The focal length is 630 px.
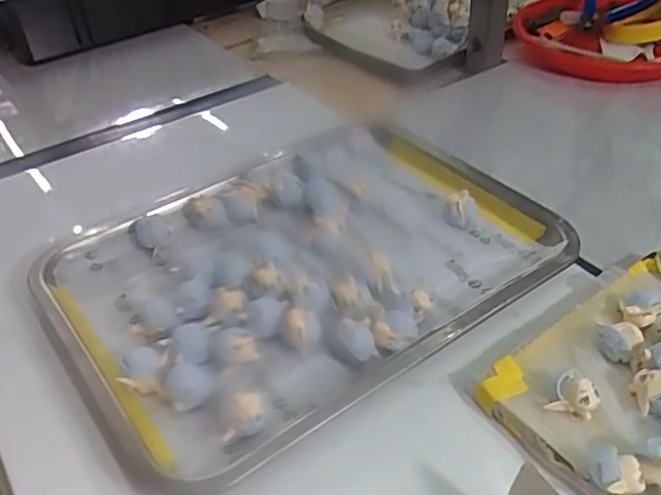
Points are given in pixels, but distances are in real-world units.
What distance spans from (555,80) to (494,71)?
7.0cm

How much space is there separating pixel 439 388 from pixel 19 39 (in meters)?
0.824

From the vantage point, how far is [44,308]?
1.461 ft

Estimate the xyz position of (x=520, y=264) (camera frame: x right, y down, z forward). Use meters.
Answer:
(0.142, 0.012, 0.472)

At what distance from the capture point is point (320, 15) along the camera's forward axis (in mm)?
963

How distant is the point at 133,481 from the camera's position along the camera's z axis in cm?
35.3

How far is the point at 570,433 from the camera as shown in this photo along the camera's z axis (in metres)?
0.368

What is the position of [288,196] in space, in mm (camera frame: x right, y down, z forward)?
(-36, -43, 534)

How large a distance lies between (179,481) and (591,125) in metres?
0.535

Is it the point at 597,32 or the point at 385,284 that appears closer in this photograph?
the point at 385,284

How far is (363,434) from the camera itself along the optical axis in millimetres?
364

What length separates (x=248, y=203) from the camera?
1.722 ft

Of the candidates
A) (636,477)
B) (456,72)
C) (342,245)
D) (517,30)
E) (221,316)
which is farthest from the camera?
(517,30)

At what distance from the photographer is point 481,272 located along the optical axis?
1.564 feet

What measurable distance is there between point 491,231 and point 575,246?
6.4cm

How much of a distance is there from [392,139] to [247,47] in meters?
0.433

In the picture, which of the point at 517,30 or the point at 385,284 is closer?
the point at 385,284

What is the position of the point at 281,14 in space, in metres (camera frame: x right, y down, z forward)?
(-0.071, -0.338, 0.928)

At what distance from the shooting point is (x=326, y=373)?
1.323ft

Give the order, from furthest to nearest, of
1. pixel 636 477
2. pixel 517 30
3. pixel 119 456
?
pixel 517 30 → pixel 119 456 → pixel 636 477

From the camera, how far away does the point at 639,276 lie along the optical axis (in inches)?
18.23

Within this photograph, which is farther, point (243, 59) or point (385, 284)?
point (243, 59)

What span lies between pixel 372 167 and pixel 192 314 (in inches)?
9.90
